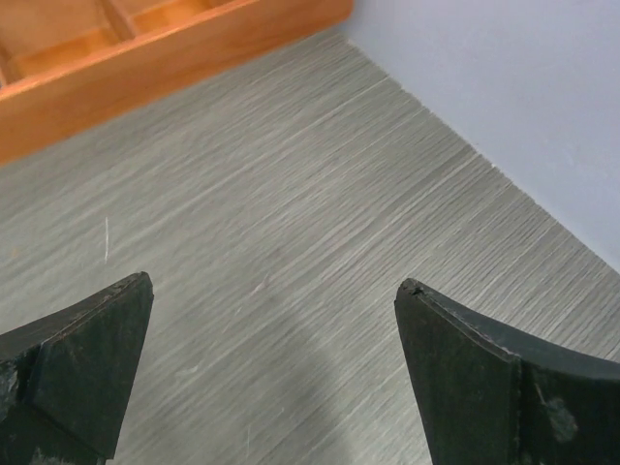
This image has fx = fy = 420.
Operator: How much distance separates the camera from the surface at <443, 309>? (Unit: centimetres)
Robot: ~11.2 cm
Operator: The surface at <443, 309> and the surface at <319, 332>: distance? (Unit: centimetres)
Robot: ~13.0 cm
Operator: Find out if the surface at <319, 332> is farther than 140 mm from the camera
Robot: yes
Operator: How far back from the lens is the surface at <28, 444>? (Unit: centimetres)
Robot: ~7.4 cm
